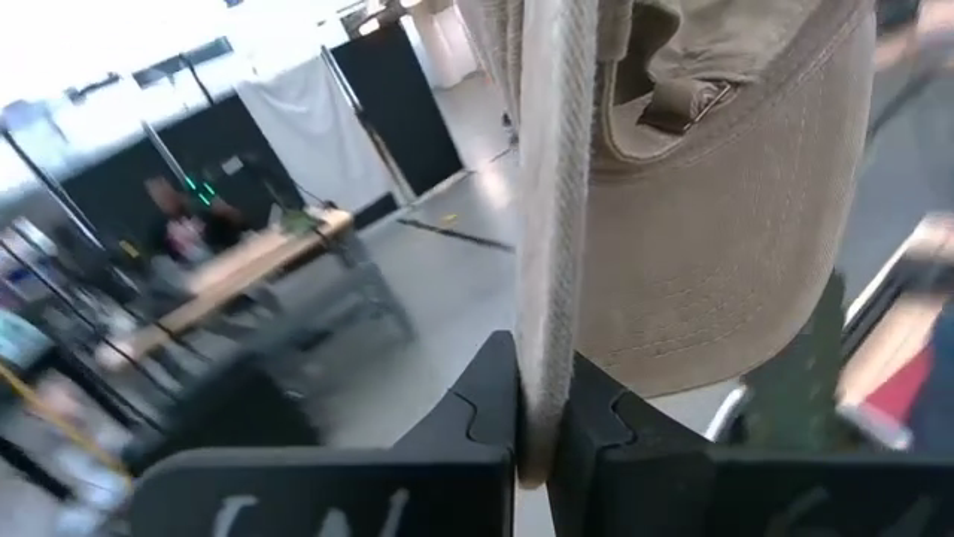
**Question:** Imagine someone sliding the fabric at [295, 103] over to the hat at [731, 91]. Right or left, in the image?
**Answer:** Right.

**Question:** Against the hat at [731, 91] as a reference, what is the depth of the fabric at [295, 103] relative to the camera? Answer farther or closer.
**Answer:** Farther.

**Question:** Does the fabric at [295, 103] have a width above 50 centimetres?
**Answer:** Yes.

